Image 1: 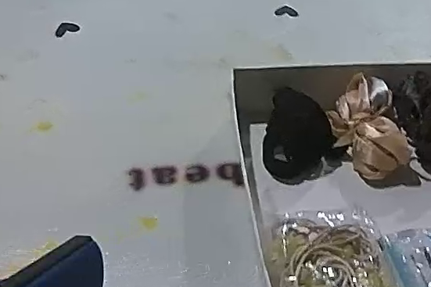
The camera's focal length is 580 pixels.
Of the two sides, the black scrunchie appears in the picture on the right.
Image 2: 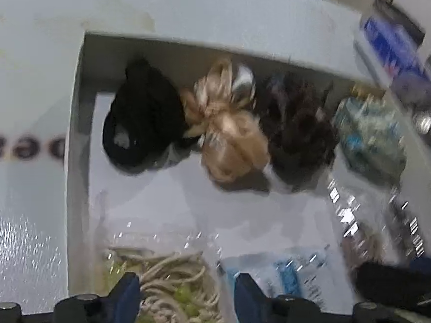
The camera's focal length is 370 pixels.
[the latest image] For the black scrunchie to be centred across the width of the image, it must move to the right.
